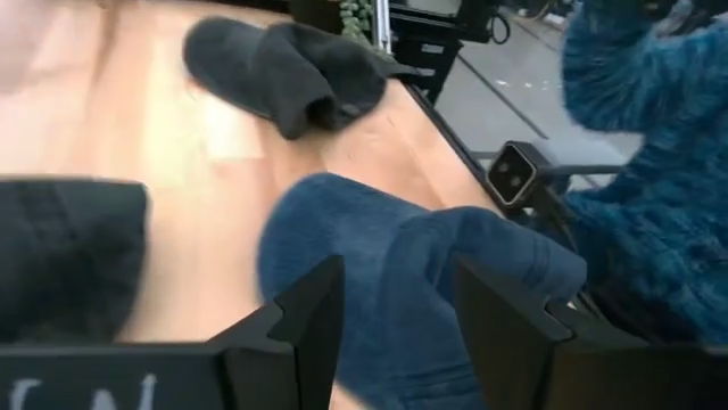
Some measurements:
To be in line with the cloth at [289, 72], the fingertips should slide 8.5 centimetres to the left.
Laterally, the stitched brim at [221, 41] lies away from the gripper tips by 16.2 centimetres to the left.
The sideways and vertical offset from the gripper's axis to the blue denim hat is 0.8 centimetres to the right and 7.8 centimetres down.
Seen from the wrist camera, the cloth at [289, 72] sits off the gripper axis vertically, at 5.8 centimetres up.
In the gripper's forward direction, the gap from the tips to the blue denim hat measures 4.4 centimetres.
